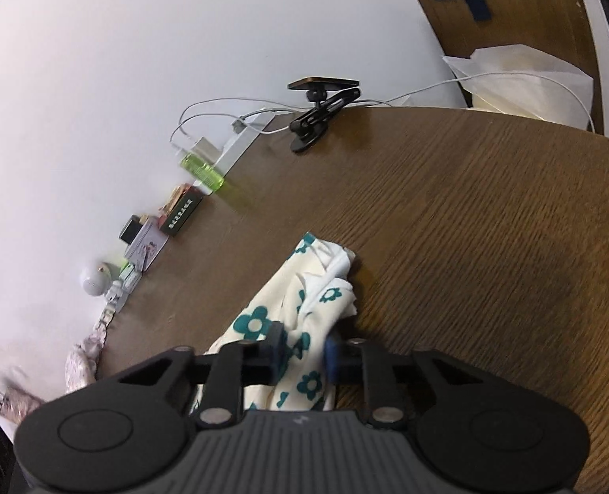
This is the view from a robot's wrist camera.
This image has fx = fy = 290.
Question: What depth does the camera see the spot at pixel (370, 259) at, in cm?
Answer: around 18.2 cm

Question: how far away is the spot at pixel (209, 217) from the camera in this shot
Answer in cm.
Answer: around 46.8 cm

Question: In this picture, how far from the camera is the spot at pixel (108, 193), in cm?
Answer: around 57.6 cm

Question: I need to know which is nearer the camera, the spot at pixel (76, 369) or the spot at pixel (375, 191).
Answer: the spot at pixel (375, 191)

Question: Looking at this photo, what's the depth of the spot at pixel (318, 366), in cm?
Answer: around 12.3 cm

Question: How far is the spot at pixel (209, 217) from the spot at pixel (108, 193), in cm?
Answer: around 33.0 cm

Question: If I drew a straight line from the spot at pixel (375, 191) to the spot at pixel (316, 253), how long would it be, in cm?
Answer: around 7.6 cm

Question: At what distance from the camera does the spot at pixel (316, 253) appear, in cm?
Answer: around 17.9 cm

